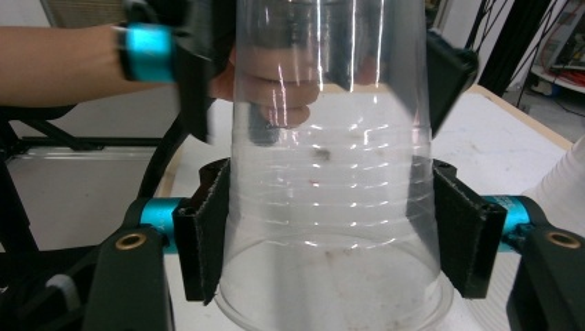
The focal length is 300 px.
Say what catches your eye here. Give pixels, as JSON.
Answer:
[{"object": "cup", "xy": [331, 171]}]

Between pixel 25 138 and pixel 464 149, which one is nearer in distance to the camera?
pixel 464 149

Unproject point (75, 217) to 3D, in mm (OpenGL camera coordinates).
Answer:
(-816, -196, -1120)

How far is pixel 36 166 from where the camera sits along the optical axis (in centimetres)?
133.6

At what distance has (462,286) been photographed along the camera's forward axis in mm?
80

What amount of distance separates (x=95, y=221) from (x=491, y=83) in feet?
5.57

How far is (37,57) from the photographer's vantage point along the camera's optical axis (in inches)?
10.49

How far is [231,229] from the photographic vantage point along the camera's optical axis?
0.09 meters

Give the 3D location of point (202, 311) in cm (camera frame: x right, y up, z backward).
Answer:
(-6.3, -10.2, -20.8)

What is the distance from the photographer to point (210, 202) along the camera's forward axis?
79 millimetres

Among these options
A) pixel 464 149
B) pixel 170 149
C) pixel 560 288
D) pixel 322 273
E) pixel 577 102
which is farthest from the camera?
pixel 577 102

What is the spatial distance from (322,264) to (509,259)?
169mm

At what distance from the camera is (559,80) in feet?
7.15

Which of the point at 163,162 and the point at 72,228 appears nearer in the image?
the point at 163,162

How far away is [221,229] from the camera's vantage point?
0.284ft

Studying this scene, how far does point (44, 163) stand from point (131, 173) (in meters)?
0.41

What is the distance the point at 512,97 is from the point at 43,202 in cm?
227.1

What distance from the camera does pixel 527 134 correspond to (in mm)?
432
